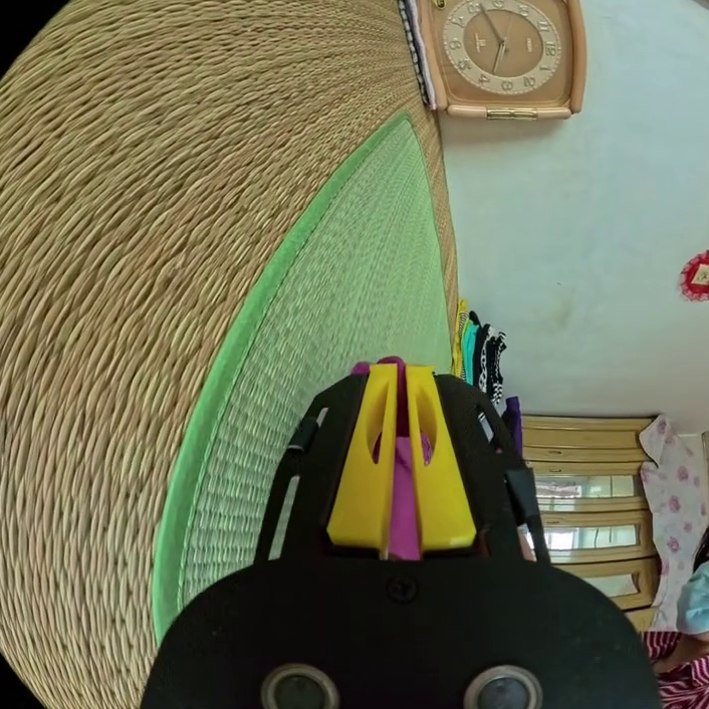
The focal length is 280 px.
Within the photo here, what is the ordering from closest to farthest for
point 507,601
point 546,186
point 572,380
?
point 507,601 → point 546,186 → point 572,380

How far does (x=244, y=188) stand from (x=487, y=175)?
1.08 metres

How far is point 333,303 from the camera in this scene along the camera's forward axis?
0.28 meters

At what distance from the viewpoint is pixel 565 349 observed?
4.989 feet

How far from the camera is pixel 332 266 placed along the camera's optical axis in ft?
0.90

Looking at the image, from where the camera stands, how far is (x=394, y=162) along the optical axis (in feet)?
1.40

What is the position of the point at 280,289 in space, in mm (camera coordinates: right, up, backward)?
(-54, 47, -203)

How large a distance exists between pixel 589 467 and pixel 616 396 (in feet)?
2.36

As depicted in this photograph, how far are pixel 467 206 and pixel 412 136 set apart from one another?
2.050 feet

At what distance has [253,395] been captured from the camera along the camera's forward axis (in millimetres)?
177

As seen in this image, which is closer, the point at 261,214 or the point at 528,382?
the point at 261,214

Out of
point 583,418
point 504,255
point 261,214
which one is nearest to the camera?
point 261,214

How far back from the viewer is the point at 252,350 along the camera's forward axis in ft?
0.58

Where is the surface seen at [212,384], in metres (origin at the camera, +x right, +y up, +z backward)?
(-0.079, -0.015, -0.148)

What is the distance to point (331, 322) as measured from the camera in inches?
10.88

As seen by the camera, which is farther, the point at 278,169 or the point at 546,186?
the point at 546,186

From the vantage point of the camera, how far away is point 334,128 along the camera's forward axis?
25.3 cm

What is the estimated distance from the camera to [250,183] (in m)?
0.17

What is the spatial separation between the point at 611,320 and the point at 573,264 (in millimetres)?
524

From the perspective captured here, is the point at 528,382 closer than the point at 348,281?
No

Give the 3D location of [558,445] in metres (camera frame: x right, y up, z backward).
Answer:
(1.900, -0.841, -2.094)

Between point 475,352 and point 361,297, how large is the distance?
3.776ft

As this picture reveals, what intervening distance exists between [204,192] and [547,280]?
149.4 centimetres
